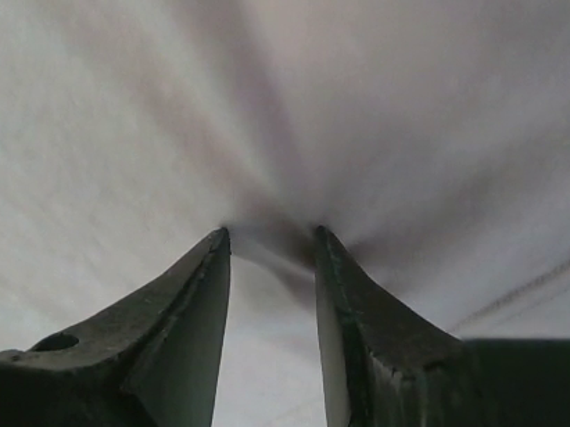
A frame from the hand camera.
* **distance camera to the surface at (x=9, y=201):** 16 cm
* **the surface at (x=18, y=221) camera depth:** 16 cm
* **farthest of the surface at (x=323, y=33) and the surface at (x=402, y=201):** the surface at (x=402, y=201)
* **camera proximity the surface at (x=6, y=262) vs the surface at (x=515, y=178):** the surface at (x=515, y=178)
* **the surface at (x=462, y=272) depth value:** 15 cm
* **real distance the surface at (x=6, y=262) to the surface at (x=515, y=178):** 15 cm
